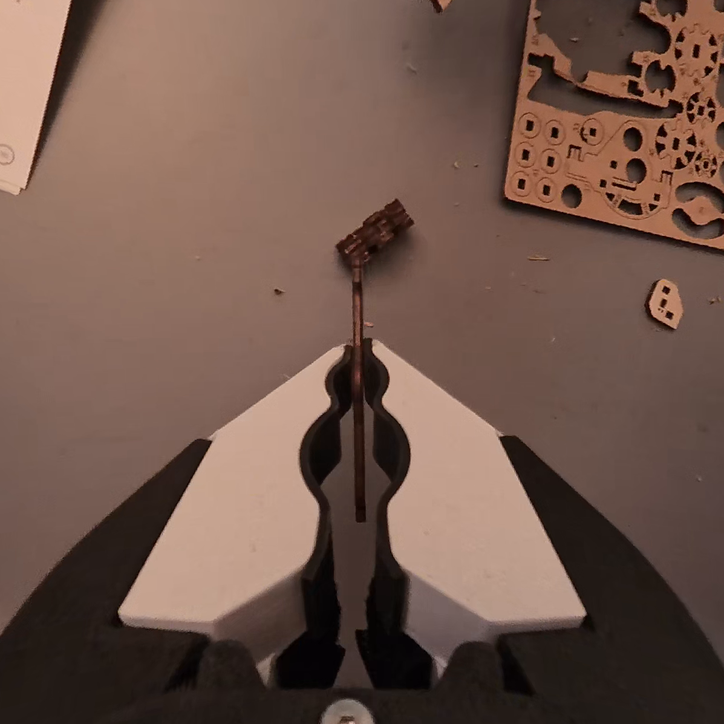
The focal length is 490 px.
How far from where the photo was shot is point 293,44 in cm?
19.6

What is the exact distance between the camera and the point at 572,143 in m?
0.218

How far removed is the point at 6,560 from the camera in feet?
0.566

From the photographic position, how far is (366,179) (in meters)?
0.202

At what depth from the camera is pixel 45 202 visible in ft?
0.578

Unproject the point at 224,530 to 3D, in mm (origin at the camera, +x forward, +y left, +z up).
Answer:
(75, 22, -27)

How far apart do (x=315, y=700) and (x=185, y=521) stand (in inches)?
1.46

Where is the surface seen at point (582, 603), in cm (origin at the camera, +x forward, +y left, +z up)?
(6.4, -3.0, -3.3)

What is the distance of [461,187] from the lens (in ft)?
0.693

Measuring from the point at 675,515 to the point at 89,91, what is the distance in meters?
0.310

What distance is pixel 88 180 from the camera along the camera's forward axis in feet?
0.589

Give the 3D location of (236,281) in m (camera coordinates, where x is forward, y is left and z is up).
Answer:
(0.191, 0.049, 0.030)

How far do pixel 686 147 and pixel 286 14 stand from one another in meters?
0.184

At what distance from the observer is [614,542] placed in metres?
0.073

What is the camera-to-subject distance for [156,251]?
185 mm
